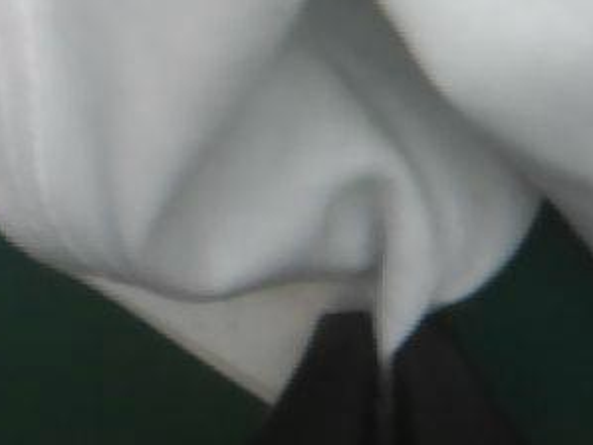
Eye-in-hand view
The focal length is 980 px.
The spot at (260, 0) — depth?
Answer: 9.8cm
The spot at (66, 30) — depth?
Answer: 11.0cm
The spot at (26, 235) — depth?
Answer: 11.8cm
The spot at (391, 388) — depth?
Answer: 10.8cm
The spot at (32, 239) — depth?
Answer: 11.8cm
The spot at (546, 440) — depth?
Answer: 12.4cm
